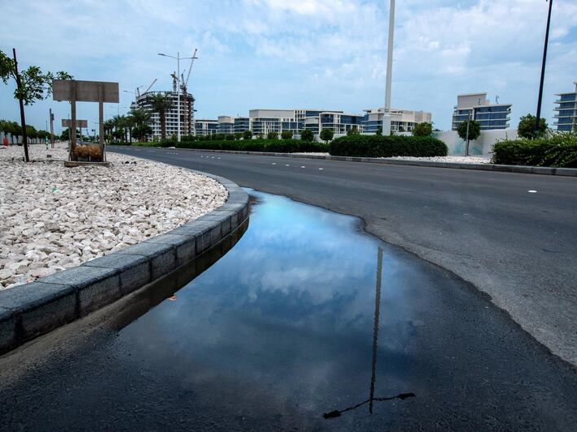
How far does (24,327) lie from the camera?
2.35 metres

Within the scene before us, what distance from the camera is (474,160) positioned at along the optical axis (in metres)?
21.7

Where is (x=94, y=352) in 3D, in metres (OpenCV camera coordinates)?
(-1.02, 0.72, 2.31)

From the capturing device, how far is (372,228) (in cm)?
561

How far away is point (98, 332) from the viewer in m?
2.55

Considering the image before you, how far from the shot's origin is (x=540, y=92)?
22.6m

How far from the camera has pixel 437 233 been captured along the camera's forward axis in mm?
5262

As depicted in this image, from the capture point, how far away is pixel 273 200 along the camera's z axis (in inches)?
322

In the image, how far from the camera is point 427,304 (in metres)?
2.98

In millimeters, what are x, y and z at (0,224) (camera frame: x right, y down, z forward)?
(-3021, 85, 4607)

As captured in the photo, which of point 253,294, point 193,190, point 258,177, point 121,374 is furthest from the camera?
point 258,177

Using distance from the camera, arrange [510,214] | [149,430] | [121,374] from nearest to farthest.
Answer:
[149,430], [121,374], [510,214]

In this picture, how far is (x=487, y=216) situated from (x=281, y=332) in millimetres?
4945

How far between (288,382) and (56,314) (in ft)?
4.79

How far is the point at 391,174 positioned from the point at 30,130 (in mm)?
84097

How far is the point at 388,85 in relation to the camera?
937 inches

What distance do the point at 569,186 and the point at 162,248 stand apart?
10309 millimetres

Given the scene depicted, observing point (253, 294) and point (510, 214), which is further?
point (510, 214)

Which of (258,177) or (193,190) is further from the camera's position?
(258,177)

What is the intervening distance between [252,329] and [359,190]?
24.1 ft

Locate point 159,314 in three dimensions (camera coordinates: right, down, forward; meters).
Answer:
(-0.83, 0.63, 2.82)

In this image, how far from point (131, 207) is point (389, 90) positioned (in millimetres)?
20469

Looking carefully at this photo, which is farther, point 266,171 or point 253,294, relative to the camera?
point 266,171
